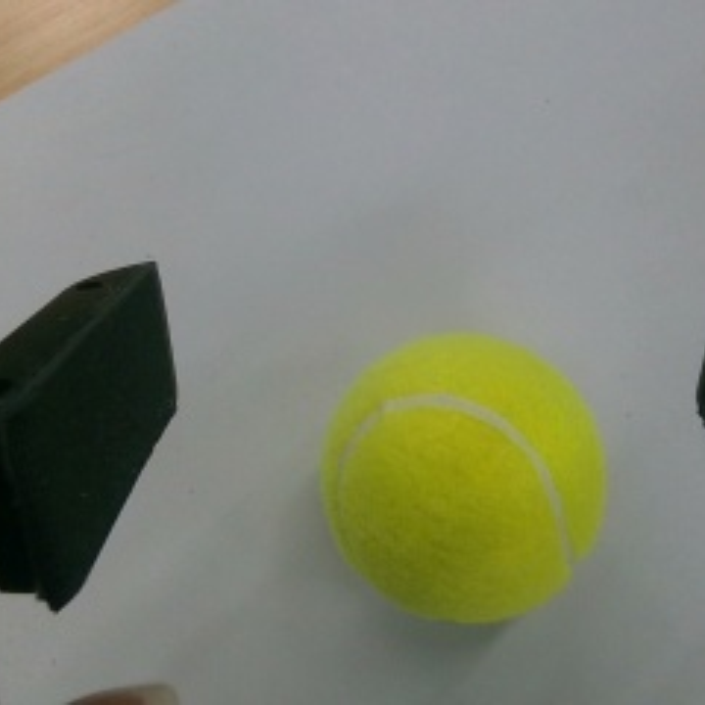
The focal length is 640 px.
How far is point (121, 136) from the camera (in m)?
0.209
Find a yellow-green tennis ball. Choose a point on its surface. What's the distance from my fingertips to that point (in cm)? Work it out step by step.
Where the fingertips would meet: pixel (424, 325), depth: about 10.8 cm
Yellow-green tennis ball: pixel (462, 456), depth: about 12.4 cm
Forward = object depth - fingertip depth = 12.4 - 10.8 = 1.6 cm
Right of the fingertips: about 0.8 cm
Down from the fingertips: about 2.5 cm
Straight-line distance = sqrt(forward^2 + right^2 + down^2) = sqrt(1.6^2 + 0.8^2 + 2.5^2) = 3.1 cm
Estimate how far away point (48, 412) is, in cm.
6.9
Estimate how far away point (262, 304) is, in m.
0.195
